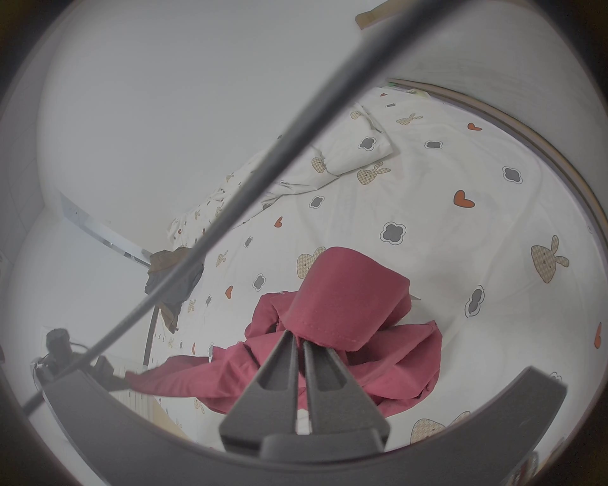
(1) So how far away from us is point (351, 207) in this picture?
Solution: I'd say 359 mm.
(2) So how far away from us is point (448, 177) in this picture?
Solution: I'd say 244 mm.
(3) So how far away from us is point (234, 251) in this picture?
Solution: I'd say 597 mm.
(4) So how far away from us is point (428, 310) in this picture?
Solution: I'd say 183 mm.
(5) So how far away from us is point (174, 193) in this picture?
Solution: I'd say 1088 mm.
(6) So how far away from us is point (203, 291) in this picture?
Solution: I'd say 604 mm.
